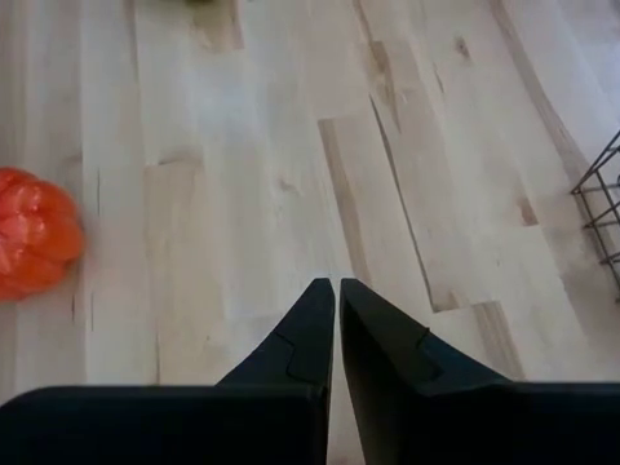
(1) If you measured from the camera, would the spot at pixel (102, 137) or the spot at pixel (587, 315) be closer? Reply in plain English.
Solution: In the comparison between the spot at pixel (102, 137) and the spot at pixel (587, 315), the closer to the camera is the spot at pixel (587, 315).
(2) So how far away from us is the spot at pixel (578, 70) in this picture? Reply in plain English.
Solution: The distance from the camera to the spot at pixel (578, 70) is 32.9 centimetres.
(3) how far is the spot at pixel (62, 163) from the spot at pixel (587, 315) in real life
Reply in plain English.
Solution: In the real scene, the spot at pixel (587, 315) and the spot at pixel (62, 163) are separated by 37.4 centimetres, point to point.
